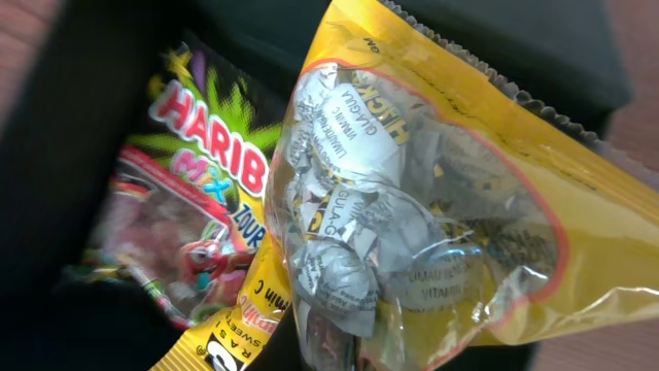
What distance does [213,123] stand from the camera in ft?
0.53

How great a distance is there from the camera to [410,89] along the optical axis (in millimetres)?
81

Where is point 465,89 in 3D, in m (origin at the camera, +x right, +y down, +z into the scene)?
(0.033, -0.024, 0.083)

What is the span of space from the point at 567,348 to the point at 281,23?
0.25 meters

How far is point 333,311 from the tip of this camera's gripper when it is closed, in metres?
0.03

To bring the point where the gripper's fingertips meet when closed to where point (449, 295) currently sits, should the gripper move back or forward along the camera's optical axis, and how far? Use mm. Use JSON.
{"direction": "back", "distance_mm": 25}

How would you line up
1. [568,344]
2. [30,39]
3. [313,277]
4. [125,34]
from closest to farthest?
1. [313,277]
2. [125,34]
3. [30,39]
4. [568,344]

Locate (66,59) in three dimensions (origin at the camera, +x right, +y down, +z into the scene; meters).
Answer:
(-0.091, -0.043, 0.113)

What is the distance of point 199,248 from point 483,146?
0.444 feet

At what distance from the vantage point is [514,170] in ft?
0.24

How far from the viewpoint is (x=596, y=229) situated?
0.236 ft

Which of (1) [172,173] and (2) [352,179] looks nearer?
(2) [352,179]

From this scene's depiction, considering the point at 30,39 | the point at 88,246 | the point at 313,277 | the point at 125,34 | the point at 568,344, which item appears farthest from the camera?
the point at 568,344

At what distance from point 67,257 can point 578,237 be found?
19.3 centimetres

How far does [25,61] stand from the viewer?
0.580ft

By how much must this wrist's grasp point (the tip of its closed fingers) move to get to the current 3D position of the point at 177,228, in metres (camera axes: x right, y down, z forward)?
(-0.073, -0.013, 0.065)

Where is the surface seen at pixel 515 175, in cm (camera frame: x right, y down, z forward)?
(4.1, -0.2, 7.4)

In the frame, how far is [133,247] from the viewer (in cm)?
15.7

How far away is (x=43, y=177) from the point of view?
0.405 ft

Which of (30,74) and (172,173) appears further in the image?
(172,173)

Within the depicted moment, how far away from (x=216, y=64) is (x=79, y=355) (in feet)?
0.48

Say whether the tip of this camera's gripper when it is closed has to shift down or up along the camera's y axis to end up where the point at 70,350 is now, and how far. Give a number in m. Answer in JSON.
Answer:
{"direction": "down", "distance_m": 0.039}

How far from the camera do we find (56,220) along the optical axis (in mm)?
137

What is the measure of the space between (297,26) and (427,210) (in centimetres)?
11.7

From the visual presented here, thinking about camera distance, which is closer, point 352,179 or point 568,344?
point 352,179

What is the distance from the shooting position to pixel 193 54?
0.17 m

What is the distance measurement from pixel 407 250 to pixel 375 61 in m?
0.05
